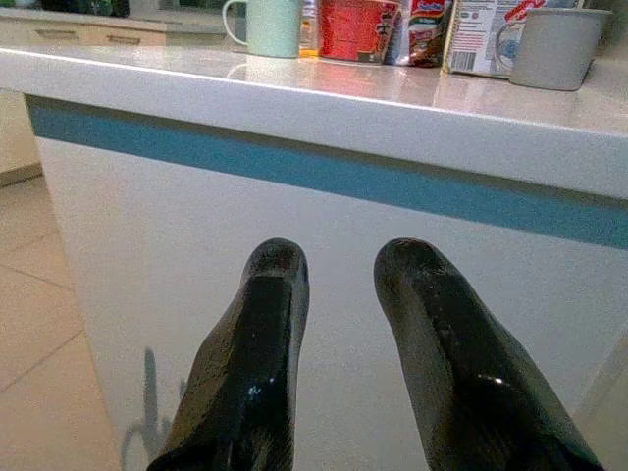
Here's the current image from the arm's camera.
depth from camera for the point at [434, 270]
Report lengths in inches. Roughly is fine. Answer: 3 in.
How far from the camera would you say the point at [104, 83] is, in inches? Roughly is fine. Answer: 13 in.
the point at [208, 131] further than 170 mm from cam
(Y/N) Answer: Y.
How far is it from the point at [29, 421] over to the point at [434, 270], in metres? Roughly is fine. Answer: 1.10 m.
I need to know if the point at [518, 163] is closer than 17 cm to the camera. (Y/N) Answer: N.
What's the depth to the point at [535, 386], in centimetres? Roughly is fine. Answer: 6 cm.
